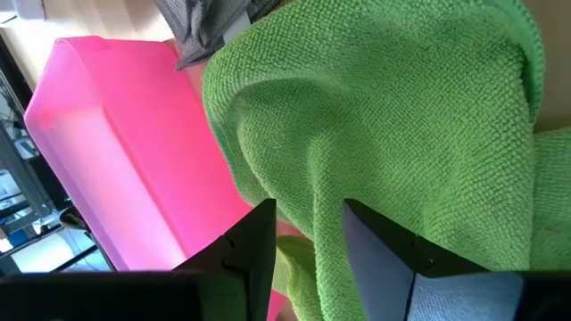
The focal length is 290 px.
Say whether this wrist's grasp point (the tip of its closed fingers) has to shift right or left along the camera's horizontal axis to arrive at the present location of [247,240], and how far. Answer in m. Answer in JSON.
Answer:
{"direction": "left", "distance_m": 0.020}

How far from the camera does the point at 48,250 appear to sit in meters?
2.53

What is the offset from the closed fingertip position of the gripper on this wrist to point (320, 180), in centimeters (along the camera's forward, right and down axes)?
(3.9, 0.7, -1.0)

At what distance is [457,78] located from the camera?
11.4 cm

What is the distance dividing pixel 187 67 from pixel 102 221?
183 millimetres

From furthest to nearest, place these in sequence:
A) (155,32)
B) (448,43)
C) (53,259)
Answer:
(53,259) > (155,32) > (448,43)

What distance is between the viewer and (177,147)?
190 millimetres

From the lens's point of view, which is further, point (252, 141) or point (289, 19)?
point (252, 141)

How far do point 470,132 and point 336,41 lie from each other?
65 mm

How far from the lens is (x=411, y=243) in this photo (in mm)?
70

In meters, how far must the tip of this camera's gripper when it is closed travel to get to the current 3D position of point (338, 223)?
0.04

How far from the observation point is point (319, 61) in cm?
12.2

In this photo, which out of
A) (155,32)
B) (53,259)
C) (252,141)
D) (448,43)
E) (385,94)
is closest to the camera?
(448,43)

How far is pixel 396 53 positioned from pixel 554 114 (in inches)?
2.45

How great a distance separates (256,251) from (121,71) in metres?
0.16

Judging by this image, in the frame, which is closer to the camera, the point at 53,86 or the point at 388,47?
the point at 388,47

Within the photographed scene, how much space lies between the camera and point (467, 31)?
0.10 metres

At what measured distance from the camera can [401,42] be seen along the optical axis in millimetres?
114

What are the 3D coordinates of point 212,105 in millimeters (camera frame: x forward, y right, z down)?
(145, -38, -29)

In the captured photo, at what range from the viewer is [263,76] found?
12.9 cm

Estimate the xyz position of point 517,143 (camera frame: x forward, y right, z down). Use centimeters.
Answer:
(10.4, 8.4, -0.7)

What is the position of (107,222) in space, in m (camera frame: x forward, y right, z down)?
(0.281, -0.177, 0.058)

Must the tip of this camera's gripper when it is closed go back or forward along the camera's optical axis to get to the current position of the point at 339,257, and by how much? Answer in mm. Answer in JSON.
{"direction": "forward", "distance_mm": 40}

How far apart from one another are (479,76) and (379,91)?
3.9 cm

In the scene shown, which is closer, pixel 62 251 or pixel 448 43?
pixel 448 43

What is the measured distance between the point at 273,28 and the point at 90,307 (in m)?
0.11

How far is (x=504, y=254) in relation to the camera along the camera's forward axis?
11.2 cm
